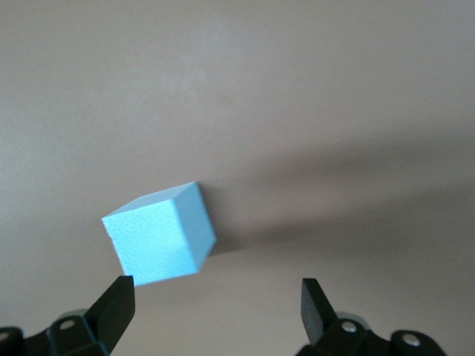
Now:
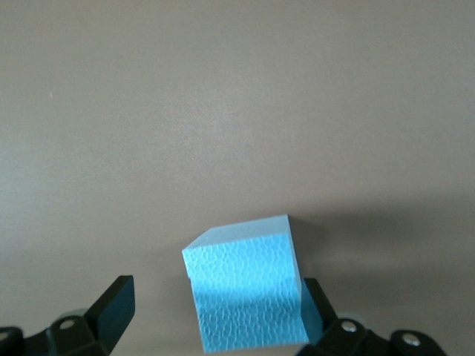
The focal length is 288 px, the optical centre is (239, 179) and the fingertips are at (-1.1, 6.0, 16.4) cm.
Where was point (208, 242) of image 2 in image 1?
[121, 210]
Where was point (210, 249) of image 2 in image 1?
[121, 216]
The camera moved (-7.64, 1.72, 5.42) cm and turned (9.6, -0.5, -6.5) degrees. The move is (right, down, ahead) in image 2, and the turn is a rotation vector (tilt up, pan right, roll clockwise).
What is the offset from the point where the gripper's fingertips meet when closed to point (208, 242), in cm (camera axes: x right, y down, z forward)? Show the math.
Match in image 1: (121, 210)
Lens distortion: small
Without the rotation = (121, 210) rotated by (-9.6, 0.5, 6.5) degrees = (115, 246)
Shift in x = 115 - 208 = -93 px
Pixels from centre = 115 - 239 = -124 px
Depth = (focal length * move right - pixels from centre * move ahead) / shift = (288 * (-7.64) - (-124) * 5.42) / (-93) = (-2200.32 - (-672.08)) / (-93) = -1528.24 / (-93) = 16.4 cm
Right of the camera = (x - centre x) * depth / focal length = (208 - 239) * 16.4 / 288 = -1.8 cm
Down from the camera = (y - centre y) * depth / focal length = (242 - 179) * 16.4 / 288 = 3.6 cm
Offset = (right, down, depth) - fingertips = (-1.8, 3.6, 16.4) - (-1.1, 6.0, 16.4) = (-0.7, -2.4, 0.0) cm
Between the fingers? no
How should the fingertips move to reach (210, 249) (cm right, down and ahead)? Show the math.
Match in image 1: (121, 216)
Lens distortion: small
Without the rotation = (121, 216) rotated by (-9.6, 0.5, 6.5) degrees = (114, 252)
Shift in x = 114 - 210 = -96 px
Pixels from centre = 114 - 239 = -125 px
Depth = (focal length * move right - pixels from centre * move ahead) / shift = (288 * (-7.64) - (-125) * 5.42) / (-96) = (-2200.32 - (-677.5)) / (-96) = -1522.82 / (-96) = 15.9 cm
Right of the camera = (x - centre x) * depth / focal length = (210 - 239) * 15.9 / 288 = -1.6 cm
Down from the camera = (y - centre y) * depth / focal length = (249 - 179) * 15.9 / 288 = 3.9 cm
Offset = (right, down, depth) - fingertips = (-1.6, 3.9, 15.9) - (-1.1, 6.0, 16.4) = (-0.5, -2.1, -0.5) cm
Between the fingers? no
